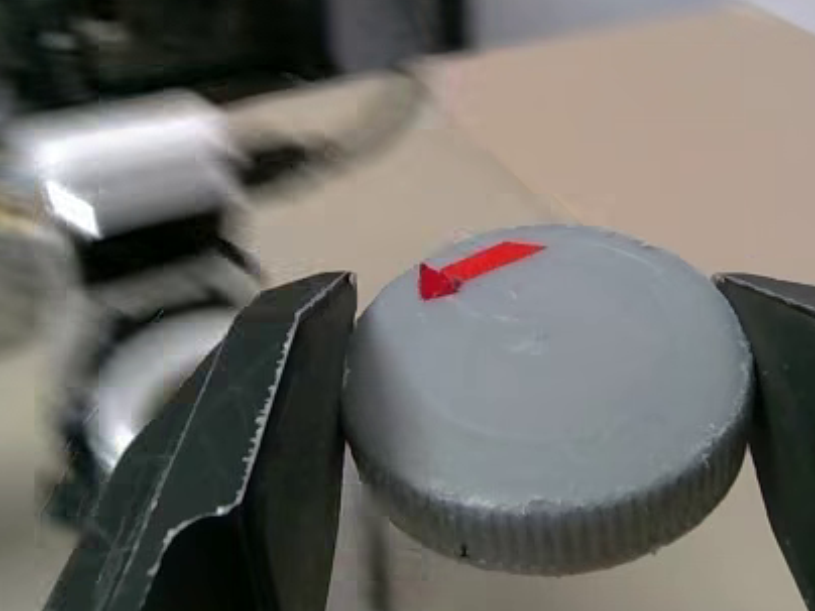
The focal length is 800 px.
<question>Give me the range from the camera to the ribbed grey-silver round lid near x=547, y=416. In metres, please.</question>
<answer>About 0.083 metres.</answer>
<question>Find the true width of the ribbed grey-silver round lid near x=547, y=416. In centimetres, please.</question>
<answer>About 4.5 centimetres.</answer>
